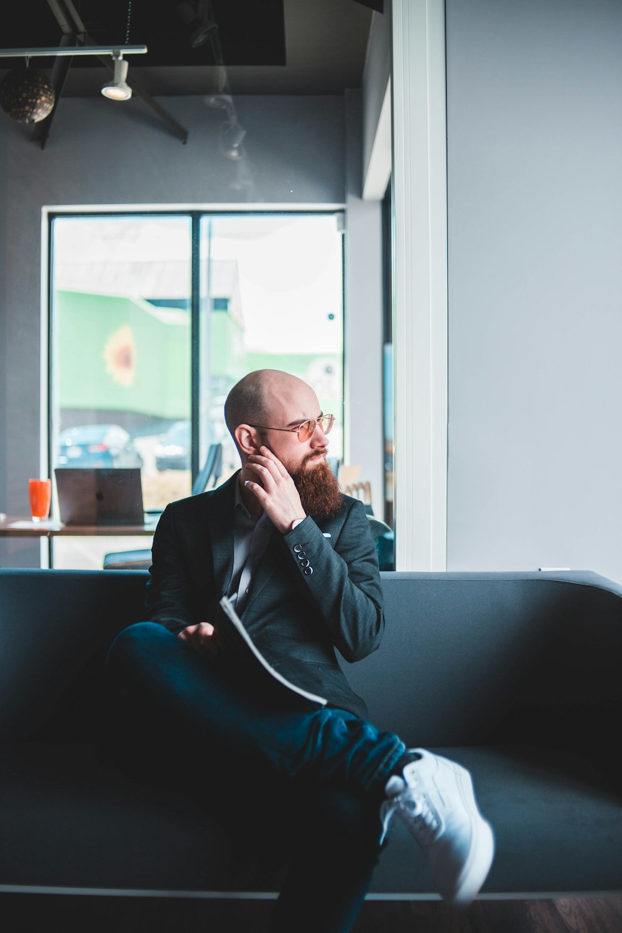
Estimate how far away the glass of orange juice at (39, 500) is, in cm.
305.9
